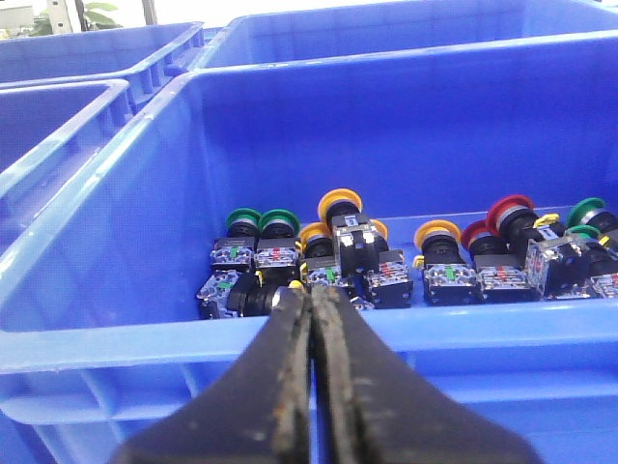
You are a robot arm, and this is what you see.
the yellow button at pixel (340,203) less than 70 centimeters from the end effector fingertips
yes

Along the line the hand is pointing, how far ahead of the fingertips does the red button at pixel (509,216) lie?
Roughly 24.4 centimeters ahead of the tips.

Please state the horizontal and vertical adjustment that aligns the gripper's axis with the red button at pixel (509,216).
The gripper should go 15.7 centimeters to the right and 6.0 centimeters down.

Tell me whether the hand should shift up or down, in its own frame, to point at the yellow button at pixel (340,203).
The gripper should go down.

